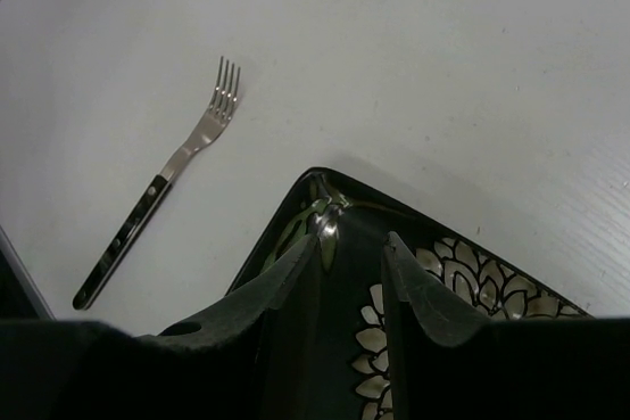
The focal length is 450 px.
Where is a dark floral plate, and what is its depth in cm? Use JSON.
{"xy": [349, 418], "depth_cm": 24.6}
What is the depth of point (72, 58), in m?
0.40
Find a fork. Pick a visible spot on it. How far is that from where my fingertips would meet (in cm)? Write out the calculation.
Where the fingertips would meet: pixel (350, 243), depth ≈ 14.9 cm
Fork: pixel (216, 118), depth ≈ 33.6 cm
Forward = object depth - fingertip depth = 33.6 - 14.9 = 18.7 cm
Right of the fingertips ≈ -10.7 cm
Down from the fingertips ≈ -6.9 cm
Straight-line distance = √(forward² + right² + down²) = √(18.7² + (-10.7)² + (-6.9)²) = 22.6 cm
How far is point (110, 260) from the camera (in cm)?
32.9
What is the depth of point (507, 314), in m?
0.23
